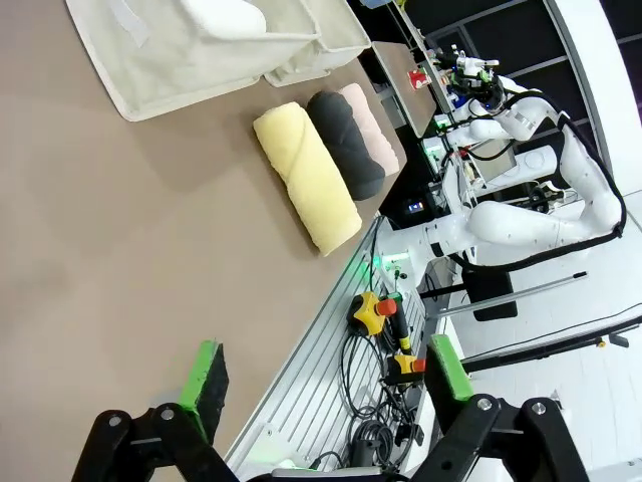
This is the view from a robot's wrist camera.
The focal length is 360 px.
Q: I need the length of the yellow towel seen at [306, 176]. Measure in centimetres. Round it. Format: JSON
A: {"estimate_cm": 21}
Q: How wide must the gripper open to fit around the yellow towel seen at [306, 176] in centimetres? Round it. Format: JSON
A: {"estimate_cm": 8}
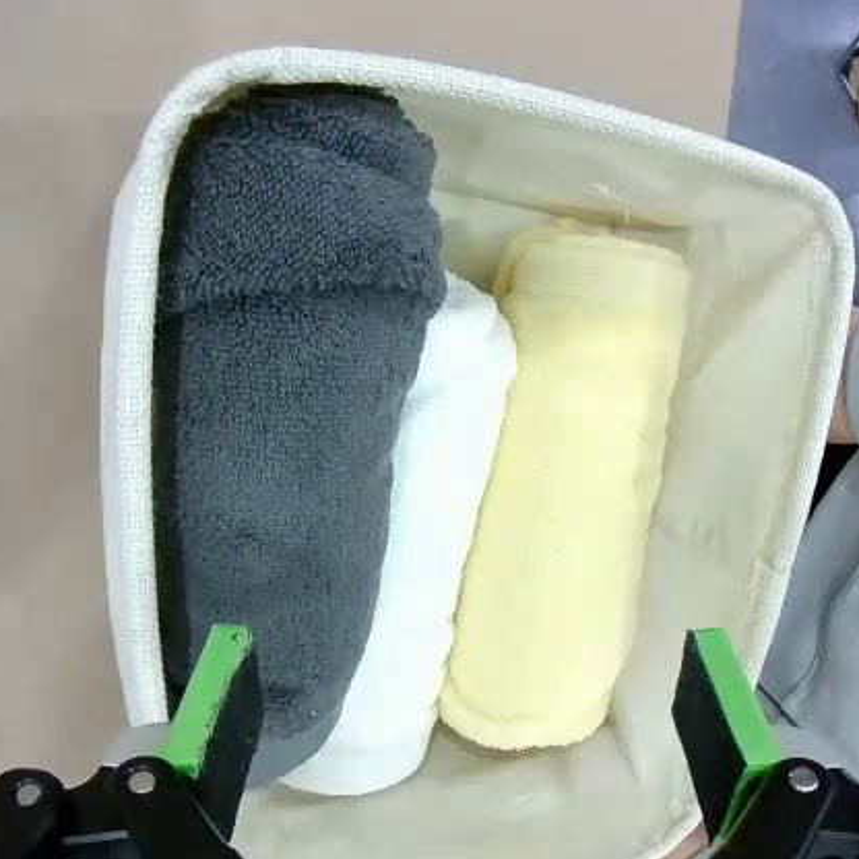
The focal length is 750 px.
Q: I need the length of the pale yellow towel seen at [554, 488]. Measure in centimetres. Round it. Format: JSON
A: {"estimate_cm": 20}
